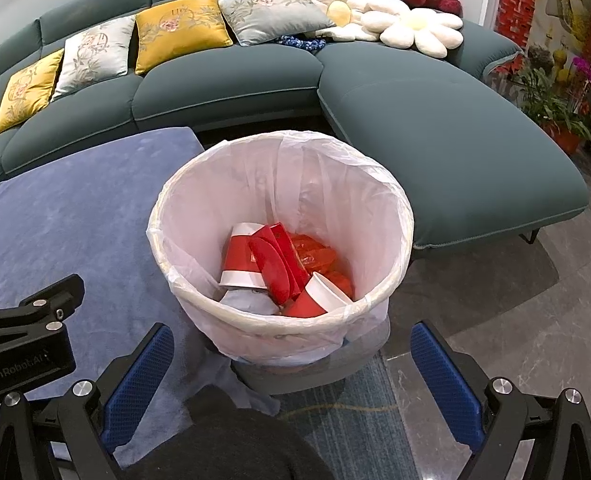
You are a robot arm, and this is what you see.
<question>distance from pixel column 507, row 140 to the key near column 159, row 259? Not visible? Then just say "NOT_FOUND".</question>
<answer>NOT_FOUND</answer>
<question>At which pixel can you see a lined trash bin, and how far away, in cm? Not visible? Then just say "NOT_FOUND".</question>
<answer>column 282, row 234, 36.6 cm</answer>
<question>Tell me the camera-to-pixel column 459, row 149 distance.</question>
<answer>about 59.0 cm</answer>
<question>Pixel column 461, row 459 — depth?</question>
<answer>about 49.5 cm</answer>
